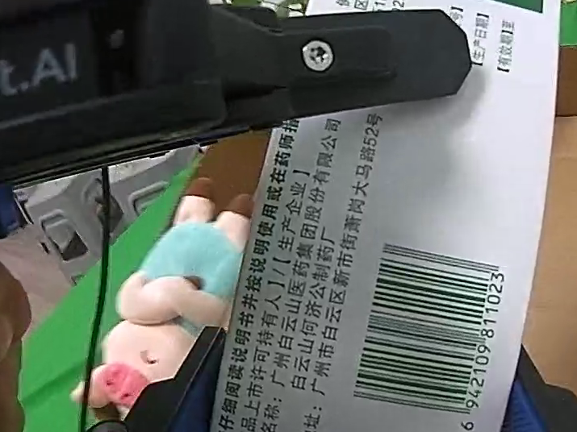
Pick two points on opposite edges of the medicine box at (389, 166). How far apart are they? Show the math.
Physical size ≈ 6.2 cm
Opposite edges: (270, 143), (546, 197)
Size in the image = √((546 - 270)² + (197 - 143)²) = 281 px
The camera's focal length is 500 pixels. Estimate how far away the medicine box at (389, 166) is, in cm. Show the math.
Distance = focal length × physical size / size in the image = 500 × 6.2 / 281 = 11.0 cm
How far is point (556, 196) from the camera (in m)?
0.319
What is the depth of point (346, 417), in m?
0.097
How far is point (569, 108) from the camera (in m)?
0.355
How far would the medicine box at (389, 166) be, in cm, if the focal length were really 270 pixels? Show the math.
Distance = focal length × physical size / size in the image = 270 × 6.2 / 281 = 6.0 cm
